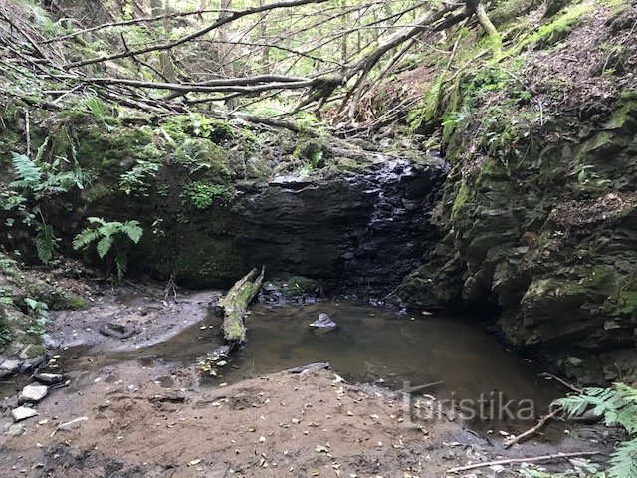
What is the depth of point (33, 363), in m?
4.727
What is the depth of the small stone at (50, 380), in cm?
447.3
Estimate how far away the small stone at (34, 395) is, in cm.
417.2
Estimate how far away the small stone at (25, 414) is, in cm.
387.1
